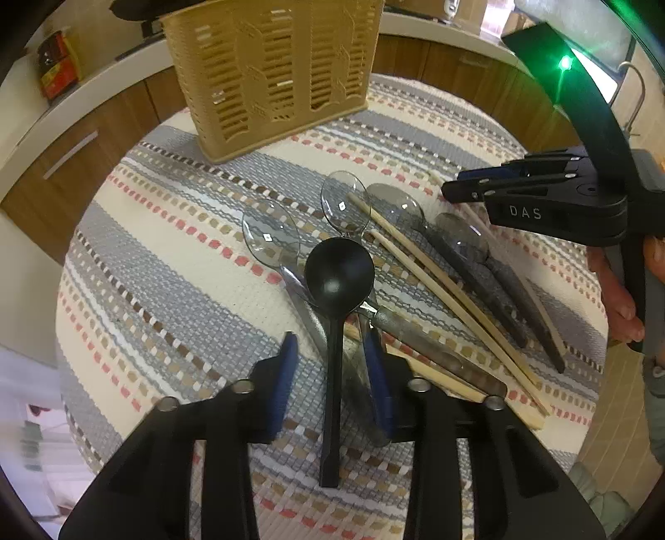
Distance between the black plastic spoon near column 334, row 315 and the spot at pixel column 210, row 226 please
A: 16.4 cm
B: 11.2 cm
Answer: B
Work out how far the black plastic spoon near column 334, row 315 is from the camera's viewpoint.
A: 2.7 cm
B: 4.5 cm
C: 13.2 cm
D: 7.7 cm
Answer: C
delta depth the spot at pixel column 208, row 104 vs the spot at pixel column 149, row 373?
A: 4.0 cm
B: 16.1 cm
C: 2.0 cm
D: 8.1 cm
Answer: C
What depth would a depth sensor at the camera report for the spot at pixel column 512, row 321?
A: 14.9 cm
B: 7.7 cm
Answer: A
